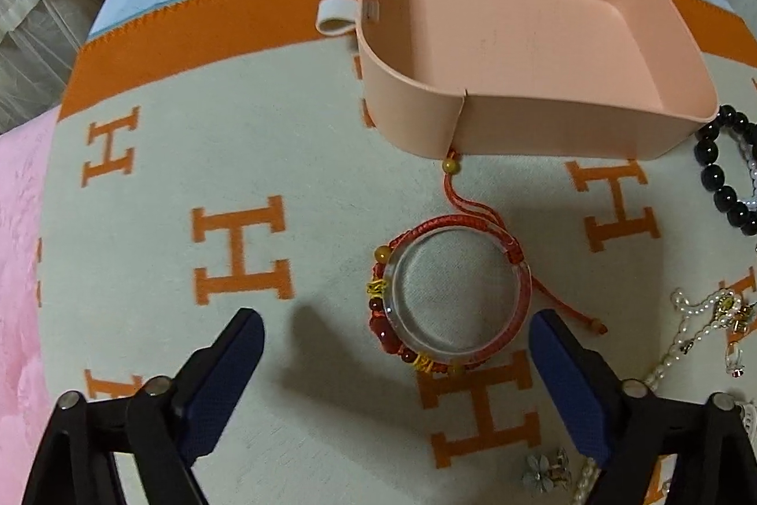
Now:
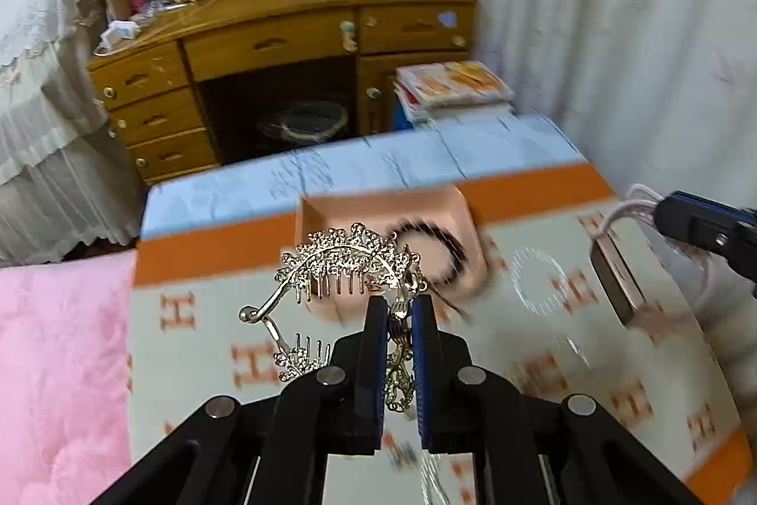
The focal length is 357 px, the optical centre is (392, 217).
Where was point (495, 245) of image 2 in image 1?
hidden
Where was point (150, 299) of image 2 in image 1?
[75, 135]
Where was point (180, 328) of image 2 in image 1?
[109, 175]
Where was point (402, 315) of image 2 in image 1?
moved
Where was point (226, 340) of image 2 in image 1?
[185, 194]
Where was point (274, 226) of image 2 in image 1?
out of view
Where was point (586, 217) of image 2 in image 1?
out of view
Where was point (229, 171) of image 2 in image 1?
out of view
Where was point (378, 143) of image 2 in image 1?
out of view
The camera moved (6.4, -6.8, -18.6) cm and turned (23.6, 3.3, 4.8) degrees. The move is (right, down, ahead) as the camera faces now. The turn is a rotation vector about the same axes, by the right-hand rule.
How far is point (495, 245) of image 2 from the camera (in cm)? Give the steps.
Match in image 1: hidden, so can't triangulate
Estimated depth ≈ 39.6 cm
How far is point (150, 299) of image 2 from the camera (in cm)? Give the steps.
Match in image 1: (75, 135)
Lens distortion: too large to triangulate
Estimated depth ≈ 34.0 cm
